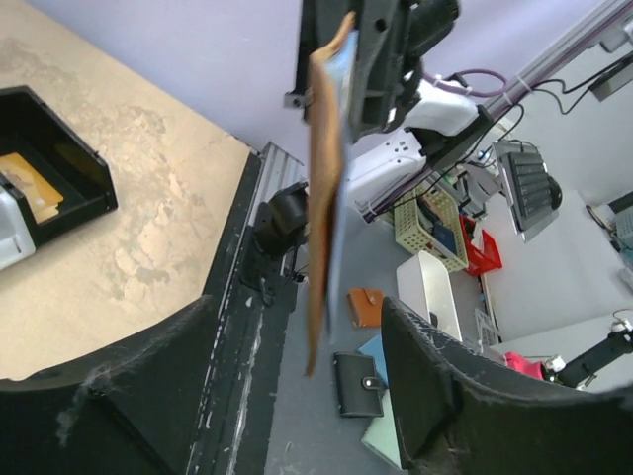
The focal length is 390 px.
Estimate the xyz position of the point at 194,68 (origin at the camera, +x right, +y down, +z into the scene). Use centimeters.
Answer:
(-25.6, -34.7, 77.0)

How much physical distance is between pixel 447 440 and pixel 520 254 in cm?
329.1

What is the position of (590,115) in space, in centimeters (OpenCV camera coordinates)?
(162.7, -75.7, 229.5)

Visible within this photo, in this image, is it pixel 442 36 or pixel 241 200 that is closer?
pixel 442 36

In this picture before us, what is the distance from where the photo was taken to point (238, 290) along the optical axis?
626 millimetres

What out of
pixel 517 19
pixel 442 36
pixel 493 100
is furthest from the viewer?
pixel 493 100

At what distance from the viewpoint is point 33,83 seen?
586 mm

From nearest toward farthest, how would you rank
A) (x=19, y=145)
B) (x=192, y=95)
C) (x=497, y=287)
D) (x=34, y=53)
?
(x=19, y=145), (x=34, y=53), (x=192, y=95), (x=497, y=287)

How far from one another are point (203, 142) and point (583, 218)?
111.52 inches

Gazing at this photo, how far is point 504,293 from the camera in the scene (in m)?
2.958

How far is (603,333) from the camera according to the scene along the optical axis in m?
2.178

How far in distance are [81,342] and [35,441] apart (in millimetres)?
472

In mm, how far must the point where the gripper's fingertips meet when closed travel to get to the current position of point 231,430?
429

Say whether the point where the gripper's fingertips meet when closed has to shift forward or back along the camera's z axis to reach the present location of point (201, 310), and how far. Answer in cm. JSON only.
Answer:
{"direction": "back", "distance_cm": 2.4}

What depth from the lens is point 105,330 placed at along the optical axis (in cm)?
47.0

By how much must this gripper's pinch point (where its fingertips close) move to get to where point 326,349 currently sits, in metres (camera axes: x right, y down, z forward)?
(0.018, 0.165, 0.524)

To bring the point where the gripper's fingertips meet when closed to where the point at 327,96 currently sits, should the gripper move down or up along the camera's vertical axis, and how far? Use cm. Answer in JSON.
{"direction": "up", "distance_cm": 7.2}

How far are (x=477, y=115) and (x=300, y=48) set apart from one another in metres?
0.372

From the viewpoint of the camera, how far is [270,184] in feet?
2.710

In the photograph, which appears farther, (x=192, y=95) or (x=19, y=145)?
(x=192, y=95)

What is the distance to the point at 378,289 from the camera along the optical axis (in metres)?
0.858

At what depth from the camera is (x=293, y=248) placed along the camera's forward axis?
2.313 feet

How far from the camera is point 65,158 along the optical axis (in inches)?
20.39

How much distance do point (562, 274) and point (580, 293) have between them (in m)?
0.191

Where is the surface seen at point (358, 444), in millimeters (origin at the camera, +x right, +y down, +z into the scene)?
(59, 325, 610)

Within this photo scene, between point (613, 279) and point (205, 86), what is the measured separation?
8.646ft
